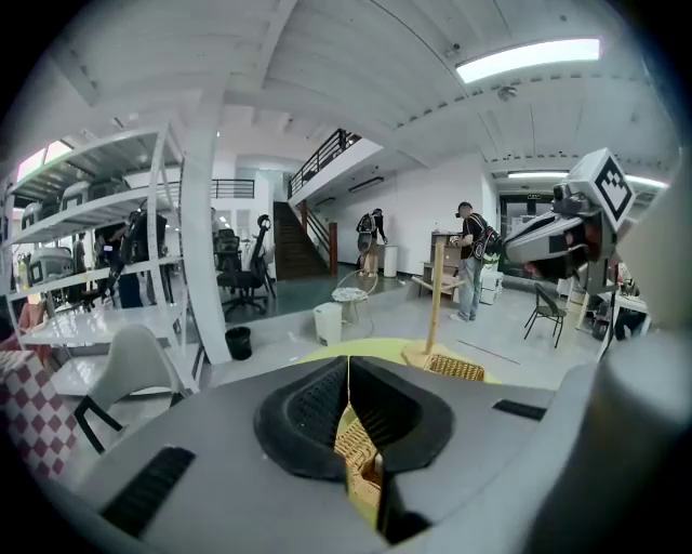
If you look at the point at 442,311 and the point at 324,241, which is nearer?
the point at 442,311

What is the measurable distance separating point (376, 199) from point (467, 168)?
223.8cm

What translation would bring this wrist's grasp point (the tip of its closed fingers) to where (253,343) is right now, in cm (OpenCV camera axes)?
(-99.5, 65.9, 142.4)

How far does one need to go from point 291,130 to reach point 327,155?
292.3 centimetres

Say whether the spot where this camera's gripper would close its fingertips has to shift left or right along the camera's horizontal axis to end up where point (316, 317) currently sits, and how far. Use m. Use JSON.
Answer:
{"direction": "left", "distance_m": 0.313}

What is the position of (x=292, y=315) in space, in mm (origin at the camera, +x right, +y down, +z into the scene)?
(-605, 435, 1759)

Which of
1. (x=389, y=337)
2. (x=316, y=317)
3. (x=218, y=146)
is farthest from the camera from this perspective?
(x=218, y=146)

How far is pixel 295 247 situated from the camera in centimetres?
427.3

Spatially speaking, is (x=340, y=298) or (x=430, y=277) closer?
(x=340, y=298)

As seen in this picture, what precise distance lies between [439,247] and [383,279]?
2.989m

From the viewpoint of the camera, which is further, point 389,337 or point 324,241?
point 324,241

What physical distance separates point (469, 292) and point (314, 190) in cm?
425.5

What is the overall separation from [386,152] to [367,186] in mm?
1437

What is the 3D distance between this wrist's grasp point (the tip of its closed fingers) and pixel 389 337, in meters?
1.890

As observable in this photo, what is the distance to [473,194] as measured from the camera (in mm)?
2234

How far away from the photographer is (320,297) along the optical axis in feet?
7.552

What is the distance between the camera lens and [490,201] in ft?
8.109

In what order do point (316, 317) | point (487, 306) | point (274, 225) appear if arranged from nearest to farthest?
point (316, 317) < point (487, 306) < point (274, 225)

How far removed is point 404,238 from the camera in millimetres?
3526

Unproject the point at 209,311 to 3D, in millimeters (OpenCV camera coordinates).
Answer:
(-1177, 295, 1147)

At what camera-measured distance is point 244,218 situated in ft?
17.773

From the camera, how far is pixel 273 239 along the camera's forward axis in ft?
9.820

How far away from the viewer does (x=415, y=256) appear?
3.395 m

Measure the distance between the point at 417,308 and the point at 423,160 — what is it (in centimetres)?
272.4

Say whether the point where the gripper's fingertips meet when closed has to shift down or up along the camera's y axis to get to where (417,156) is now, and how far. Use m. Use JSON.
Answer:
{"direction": "up", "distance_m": 2.229}

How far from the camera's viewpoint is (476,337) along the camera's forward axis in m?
1.614

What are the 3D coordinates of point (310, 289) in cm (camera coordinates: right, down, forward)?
(-58.5, 21.0, 265.0)
